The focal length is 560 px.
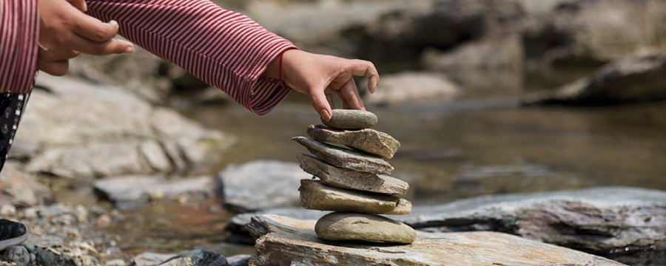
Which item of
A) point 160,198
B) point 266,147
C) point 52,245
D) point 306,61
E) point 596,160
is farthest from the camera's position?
point 266,147

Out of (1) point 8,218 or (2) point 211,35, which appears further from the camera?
(1) point 8,218

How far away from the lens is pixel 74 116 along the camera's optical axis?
6008 mm

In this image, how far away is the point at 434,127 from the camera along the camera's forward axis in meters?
8.27

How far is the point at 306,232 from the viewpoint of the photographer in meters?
2.47

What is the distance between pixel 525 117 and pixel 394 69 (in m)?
8.24

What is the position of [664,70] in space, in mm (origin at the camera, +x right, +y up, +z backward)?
(5012, 944, -8508)

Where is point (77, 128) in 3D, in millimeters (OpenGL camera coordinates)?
(-2647, 50, -5832)

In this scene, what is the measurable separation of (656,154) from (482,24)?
1259 cm

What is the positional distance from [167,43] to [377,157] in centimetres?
94

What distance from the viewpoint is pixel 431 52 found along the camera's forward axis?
18422mm

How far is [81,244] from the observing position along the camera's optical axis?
2881mm

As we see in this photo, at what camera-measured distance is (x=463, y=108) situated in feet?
33.0

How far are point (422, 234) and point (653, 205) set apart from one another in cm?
124

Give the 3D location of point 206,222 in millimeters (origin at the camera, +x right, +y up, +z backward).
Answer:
(-845, -598, -3750)

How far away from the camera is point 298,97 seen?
1304 centimetres

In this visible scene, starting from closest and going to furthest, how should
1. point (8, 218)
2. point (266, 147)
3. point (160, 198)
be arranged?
point (8, 218)
point (160, 198)
point (266, 147)

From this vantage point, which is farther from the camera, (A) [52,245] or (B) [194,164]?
(B) [194,164]

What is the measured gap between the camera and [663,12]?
15969 mm

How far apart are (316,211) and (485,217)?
1.06 meters

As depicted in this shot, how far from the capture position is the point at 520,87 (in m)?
12.4

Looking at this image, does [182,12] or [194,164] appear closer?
[182,12]

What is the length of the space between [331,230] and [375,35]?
678 inches
